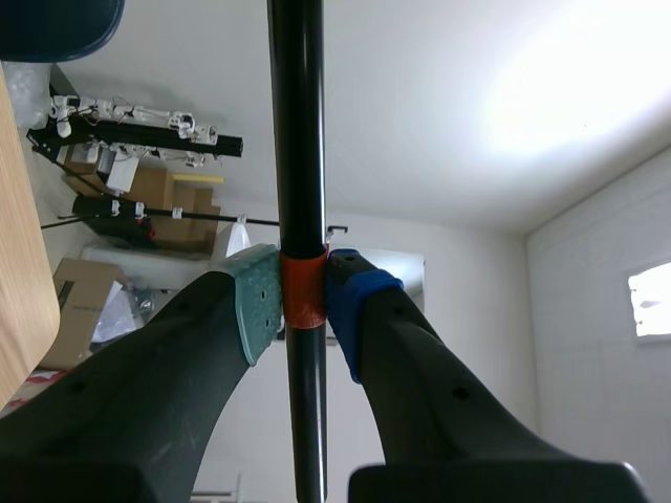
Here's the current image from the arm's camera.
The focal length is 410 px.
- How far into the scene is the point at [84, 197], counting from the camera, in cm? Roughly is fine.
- 183 cm
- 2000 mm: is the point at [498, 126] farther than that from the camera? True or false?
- false
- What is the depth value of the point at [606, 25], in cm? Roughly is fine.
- 123 cm
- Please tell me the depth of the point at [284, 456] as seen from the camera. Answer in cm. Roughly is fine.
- 220 cm
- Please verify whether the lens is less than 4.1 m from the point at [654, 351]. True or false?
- true
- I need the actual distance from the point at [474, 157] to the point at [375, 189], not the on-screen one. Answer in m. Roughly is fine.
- 0.56 m
